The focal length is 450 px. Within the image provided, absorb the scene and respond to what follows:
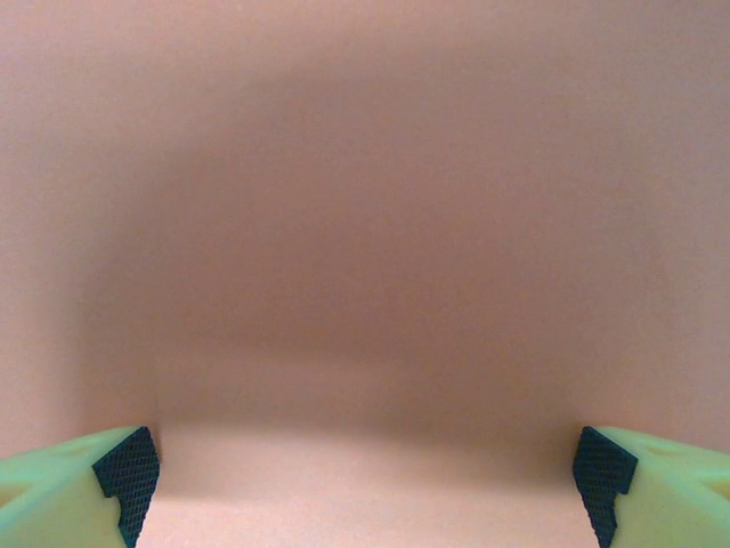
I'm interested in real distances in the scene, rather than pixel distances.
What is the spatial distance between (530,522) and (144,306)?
0.310 feet

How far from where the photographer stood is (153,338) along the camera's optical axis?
9.2 cm

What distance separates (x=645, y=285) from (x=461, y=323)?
3.7 centimetres

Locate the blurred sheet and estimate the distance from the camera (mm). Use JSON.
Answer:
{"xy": [365, 228], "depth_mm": 87}

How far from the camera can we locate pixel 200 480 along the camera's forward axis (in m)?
0.10

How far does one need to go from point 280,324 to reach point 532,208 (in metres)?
0.06

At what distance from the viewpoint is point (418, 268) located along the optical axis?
0.09 metres

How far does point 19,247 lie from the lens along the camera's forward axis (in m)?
0.09

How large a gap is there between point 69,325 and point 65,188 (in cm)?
2.8

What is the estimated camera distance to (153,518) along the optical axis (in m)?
0.10

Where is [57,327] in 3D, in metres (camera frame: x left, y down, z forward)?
(0.064, 0.010, 0.092)

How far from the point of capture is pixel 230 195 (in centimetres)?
8.7

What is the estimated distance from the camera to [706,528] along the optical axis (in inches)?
2.35

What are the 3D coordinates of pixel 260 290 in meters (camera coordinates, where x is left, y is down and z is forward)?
(0.021, 0.002, 0.090)

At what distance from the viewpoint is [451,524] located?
0.321ft
